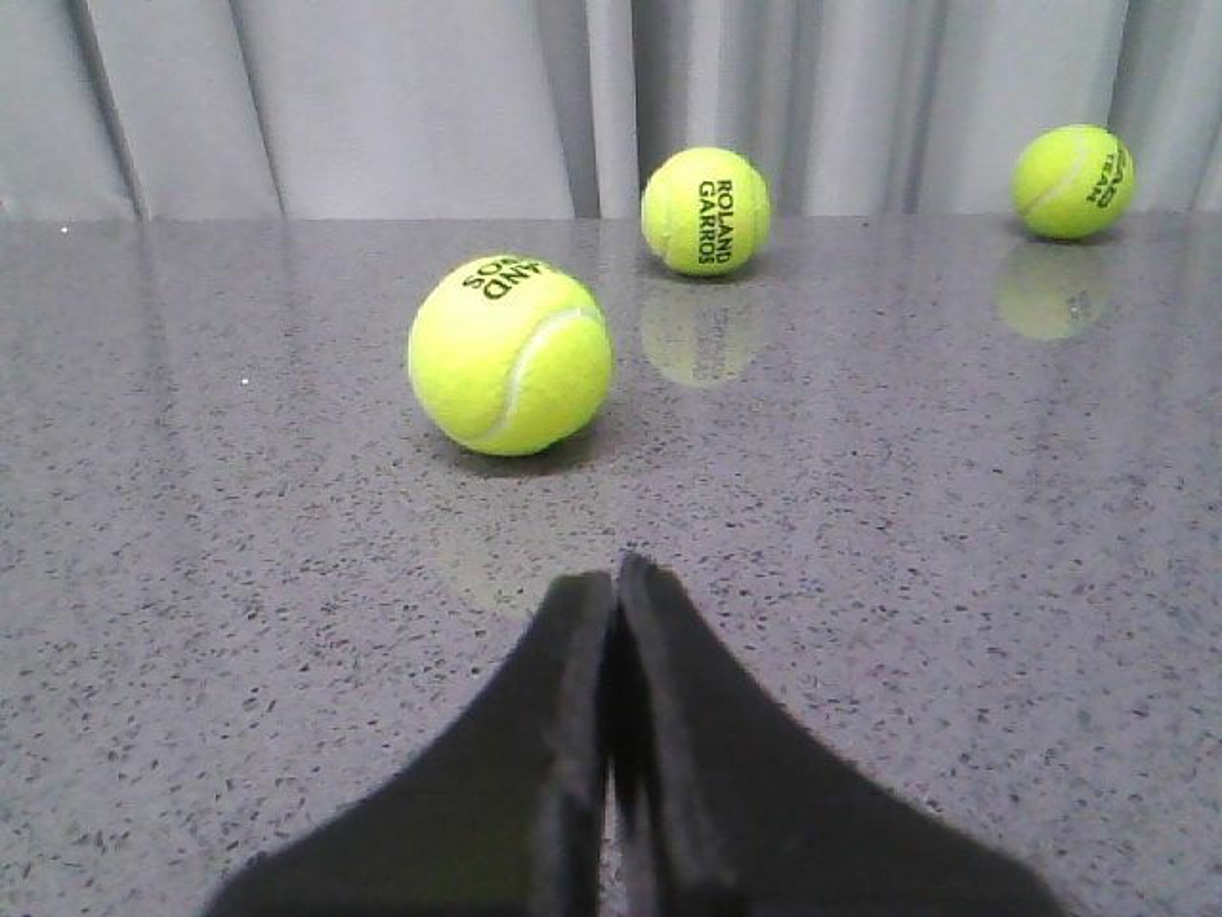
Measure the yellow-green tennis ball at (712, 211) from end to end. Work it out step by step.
Real size ≈ 6.8 cm
Edge pixels: (642, 211), (770, 211)
Apparent size = 770 - 642 = 128 px
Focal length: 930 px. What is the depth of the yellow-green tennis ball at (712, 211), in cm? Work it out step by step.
Depth = focal length × real size / apparent size = 930 × 6.8 / 128 = 49.4 cm
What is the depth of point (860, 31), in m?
0.60
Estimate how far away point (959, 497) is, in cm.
29.9
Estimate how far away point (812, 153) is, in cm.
64.1
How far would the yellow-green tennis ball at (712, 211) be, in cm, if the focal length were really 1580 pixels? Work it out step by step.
Depth = focal length × real size / apparent size = 1580 × 6.8 / 128 = 83.9 cm
